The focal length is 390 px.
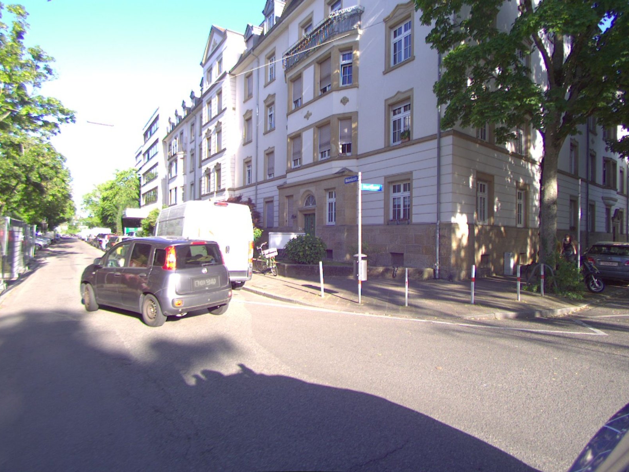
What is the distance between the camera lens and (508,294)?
1065 centimetres

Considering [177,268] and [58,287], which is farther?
[58,287]

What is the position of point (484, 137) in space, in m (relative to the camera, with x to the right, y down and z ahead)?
(6.72, -3.75, 15.68)

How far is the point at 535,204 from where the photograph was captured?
740 inches

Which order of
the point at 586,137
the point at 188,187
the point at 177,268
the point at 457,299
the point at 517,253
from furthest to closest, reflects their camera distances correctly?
the point at 188,187
the point at 586,137
the point at 517,253
the point at 457,299
the point at 177,268

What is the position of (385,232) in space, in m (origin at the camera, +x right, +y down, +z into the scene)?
(2.95, -0.16, 16.43)

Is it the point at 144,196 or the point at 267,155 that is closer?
the point at 267,155

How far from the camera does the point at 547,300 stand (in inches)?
385

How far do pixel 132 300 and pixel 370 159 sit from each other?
1254cm

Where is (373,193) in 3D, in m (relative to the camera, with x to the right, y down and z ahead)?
(2.55, -1.80, 17.15)

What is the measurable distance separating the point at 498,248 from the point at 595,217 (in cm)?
1513

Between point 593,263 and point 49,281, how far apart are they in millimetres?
17309

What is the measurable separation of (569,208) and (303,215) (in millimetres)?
14805

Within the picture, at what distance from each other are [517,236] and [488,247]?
2891 millimetres

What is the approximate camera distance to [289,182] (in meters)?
21.8

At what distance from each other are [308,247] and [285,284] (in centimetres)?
392

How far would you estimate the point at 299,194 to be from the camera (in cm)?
2114

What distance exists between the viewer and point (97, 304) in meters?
7.80

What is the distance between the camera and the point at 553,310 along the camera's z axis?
9010 mm

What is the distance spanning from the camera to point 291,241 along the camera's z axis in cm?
1614

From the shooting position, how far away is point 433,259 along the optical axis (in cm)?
1436

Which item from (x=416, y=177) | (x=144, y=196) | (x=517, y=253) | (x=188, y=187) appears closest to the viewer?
(x=416, y=177)

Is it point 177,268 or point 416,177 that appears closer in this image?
point 177,268
